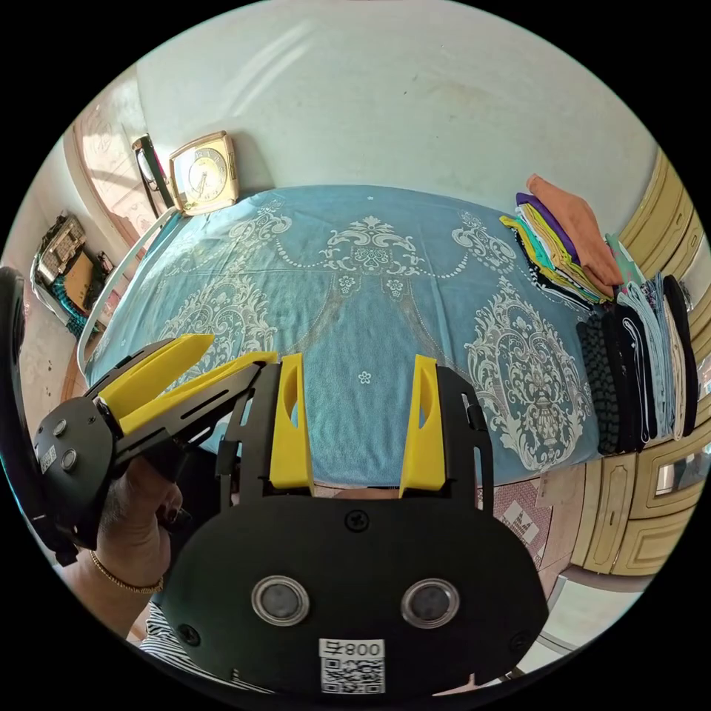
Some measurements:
Of point x=375, y=178 and point x=538, y=340, the camera is closer to point x=538, y=340.
The camera's distance to point x=362, y=442 comes out to 388 millimetres.
The estimated distance from point x=362, y=442 to point x=375, y=178 is 1138 millimetres.
In camera coordinates, point x=315, y=388 has a depth of 433 millimetres.
The 3D distance between point x=205, y=204 and point x=473, y=244 comes to 1360 millimetres.
Seen from the camera, of point x=473, y=244 and point x=344, y=475 the further one is point x=473, y=244.
The picture puts point x=205, y=204 at a depth of 770 millimetres.
